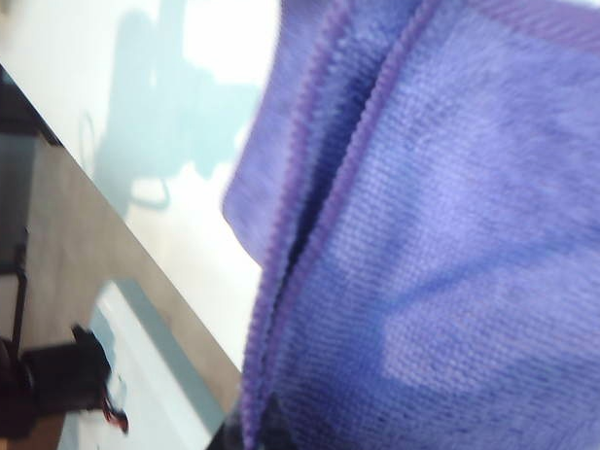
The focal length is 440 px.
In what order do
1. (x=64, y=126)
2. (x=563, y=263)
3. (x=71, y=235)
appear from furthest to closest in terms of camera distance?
1. (x=71, y=235)
2. (x=64, y=126)
3. (x=563, y=263)

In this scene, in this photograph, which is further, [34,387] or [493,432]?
[34,387]

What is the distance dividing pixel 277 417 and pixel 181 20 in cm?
28.0

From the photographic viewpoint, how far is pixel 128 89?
0.35 meters

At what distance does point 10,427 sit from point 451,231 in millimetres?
366

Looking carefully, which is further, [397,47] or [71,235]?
[71,235]

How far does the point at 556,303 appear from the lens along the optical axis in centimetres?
14.5

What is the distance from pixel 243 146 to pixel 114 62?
0.607ft

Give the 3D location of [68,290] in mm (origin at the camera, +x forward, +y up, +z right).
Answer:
(2369, -346, -1229)

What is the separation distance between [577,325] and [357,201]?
8.4cm

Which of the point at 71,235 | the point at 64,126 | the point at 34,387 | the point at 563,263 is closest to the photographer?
the point at 563,263

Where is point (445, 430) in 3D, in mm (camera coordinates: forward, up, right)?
(160, -74, 52)

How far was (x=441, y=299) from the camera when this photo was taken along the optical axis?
6.43 inches

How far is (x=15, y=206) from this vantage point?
290.9cm

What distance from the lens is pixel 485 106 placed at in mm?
157

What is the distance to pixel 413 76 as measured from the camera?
16.7cm

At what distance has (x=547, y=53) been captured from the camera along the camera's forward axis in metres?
0.15

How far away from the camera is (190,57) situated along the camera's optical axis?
0.29 m

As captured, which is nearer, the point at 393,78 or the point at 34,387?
the point at 393,78

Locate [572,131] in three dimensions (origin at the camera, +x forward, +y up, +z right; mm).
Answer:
(143, 30, 88)

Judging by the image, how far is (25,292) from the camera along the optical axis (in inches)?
116.95

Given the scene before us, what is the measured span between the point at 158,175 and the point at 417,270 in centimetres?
22.6

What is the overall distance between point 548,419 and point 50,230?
110.47 inches
